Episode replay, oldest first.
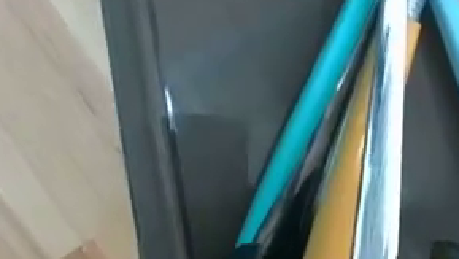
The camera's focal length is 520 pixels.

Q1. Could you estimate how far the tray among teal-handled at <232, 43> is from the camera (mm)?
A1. The z-distance from the camera to the tray among teal-handled at <232, 43> is 169 millimeters.

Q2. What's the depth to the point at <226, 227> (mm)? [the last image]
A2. The point at <226, 227> is at a depth of 165 millimeters.

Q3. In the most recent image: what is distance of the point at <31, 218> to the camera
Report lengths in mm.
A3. The point at <31, 218> appears at a camera distance of 161 millimeters.

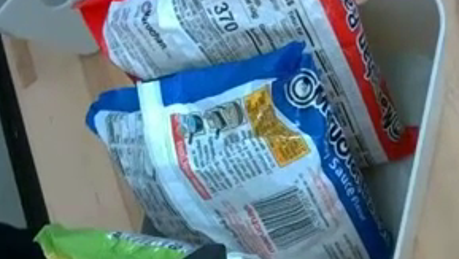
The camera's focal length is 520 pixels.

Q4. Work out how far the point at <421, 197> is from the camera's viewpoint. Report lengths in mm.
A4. The point at <421, 197> appears at a camera distance of 236 millimeters.

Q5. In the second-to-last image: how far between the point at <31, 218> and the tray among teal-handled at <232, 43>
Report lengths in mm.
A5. The distance from the point at <31, 218> to the tray among teal-handled at <232, 43> is 80 millimeters.

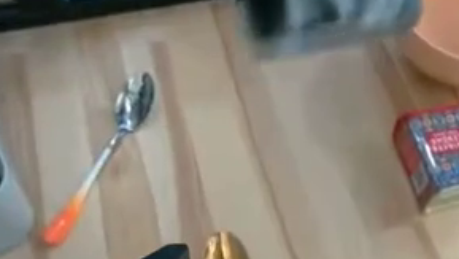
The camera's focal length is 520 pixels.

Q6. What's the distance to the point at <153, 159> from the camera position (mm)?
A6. Looking through the camera, the point at <153, 159> is about 471 millimeters away.

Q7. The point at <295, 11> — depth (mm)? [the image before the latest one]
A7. From where the picture was taken, the point at <295, 11> is about 206 millimeters away.

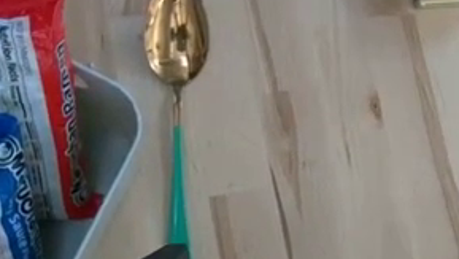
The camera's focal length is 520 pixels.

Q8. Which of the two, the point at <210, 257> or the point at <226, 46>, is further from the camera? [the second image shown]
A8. Out of the point at <210, 257> and the point at <226, 46>, the one further from the camera is the point at <226, 46>.

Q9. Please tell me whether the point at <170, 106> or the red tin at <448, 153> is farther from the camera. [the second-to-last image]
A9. Comparing the point at <170, 106> with the red tin at <448, 153>, the object at greater depth is the point at <170, 106>.

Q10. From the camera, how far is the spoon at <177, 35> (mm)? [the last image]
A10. The spoon at <177, 35> is at a depth of 340 millimeters.

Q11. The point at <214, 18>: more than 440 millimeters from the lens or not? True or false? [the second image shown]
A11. false

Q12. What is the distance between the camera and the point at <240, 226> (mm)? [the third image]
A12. The point at <240, 226> lies at roughly 434 millimeters from the camera.

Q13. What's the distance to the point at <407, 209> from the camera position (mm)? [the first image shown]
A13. The distance from the camera to the point at <407, 209> is 170 millimeters.

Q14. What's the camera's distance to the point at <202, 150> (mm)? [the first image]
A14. The depth of the point at <202, 150> is 166 millimeters.

